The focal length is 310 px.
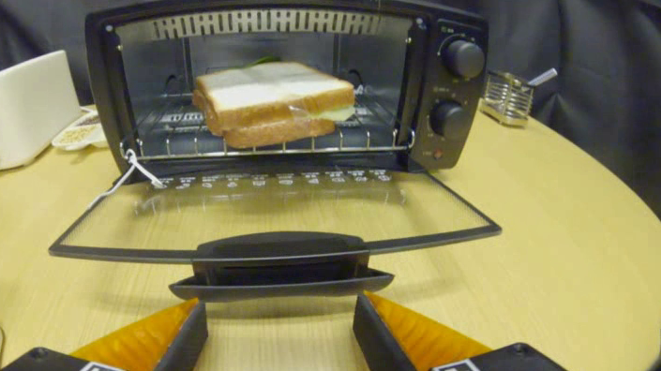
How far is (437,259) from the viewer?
0.739 ft

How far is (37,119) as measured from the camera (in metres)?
0.291

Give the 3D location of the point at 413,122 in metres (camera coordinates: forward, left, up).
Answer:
(0.273, -0.078, 0.066)

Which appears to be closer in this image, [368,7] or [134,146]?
[368,7]

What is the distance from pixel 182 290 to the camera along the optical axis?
0.433ft

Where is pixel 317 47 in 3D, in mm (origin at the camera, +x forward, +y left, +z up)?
(419, 12, 237)

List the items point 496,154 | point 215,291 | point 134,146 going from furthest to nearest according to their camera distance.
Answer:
1. point 496,154
2. point 134,146
3. point 215,291

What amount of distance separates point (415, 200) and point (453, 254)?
0.256 feet

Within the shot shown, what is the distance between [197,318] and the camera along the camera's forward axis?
0.122 meters

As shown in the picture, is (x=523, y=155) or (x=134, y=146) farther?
(x=523, y=155)

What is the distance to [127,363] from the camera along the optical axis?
0.070m

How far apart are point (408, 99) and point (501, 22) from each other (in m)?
0.865

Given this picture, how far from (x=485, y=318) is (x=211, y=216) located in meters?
0.238

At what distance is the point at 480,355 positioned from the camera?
78mm

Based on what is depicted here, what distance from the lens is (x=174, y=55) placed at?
339 mm

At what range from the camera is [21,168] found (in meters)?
0.277

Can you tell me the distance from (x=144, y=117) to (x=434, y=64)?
0.277 meters

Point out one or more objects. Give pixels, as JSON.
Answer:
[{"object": "door handle", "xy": [280, 264]}, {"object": "toaster oven", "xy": [287, 81]}, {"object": "wooden table", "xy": [563, 236]}, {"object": "wire rack", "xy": [197, 140]}]
